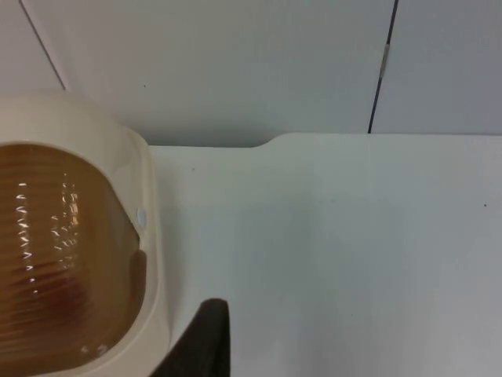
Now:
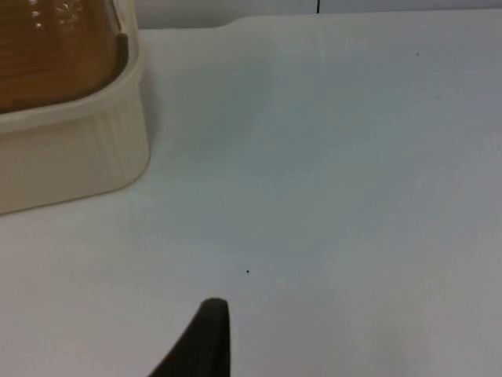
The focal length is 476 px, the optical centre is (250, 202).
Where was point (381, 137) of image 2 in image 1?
[434, 334]
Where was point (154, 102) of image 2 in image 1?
[180, 255]
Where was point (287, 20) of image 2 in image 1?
[334, 139]
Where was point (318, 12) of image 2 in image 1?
[369, 133]
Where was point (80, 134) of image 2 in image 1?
[88, 374]
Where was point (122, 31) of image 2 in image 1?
[141, 245]
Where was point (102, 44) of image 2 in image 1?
[114, 287]
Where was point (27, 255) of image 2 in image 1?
out of view
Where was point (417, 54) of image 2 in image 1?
[483, 204]
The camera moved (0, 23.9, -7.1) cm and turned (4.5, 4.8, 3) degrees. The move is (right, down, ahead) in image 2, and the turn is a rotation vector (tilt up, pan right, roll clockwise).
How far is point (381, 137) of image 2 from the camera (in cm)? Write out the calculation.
Match in image 1: (434, 334)
Lens distortion: small
With the camera's turn undone = (434, 334) rotated by (-4.5, -4.8, -3) degrees = (401, 362)
Disparity in y = 362 − 137 = 225 px
Pixels from centre = 362 − 202 = 160 px
Depth = (focal length × move down − pixels from centre × move ahead) ÷ disparity = (476 × 23.9 − 160 × (-7.1)) ÷ 225 = (11376.4 − (-1136)) ÷ 225 = 12512.4 ÷ 225 = 55.6 cm
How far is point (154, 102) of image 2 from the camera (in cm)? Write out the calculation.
Match in image 1: (180, 255)
Lens distortion: small
With the camera's turn undone = (180, 255) rotated by (-4.5, -4.8, -3) degrees = (141, 299)
Disparity in y = 299 − 102 = 197 px
Pixels from centre = 299 − 202 = 97 px
Depth = (focal length × move down − pixels from centre × move ahead) ÷ disparity = (476 × 23.9 − 97 × (-7.1)) ÷ 197 = (11376.4 − (-688.7)) ÷ 197 = 12065.1 ÷ 197 = 61.2 cm
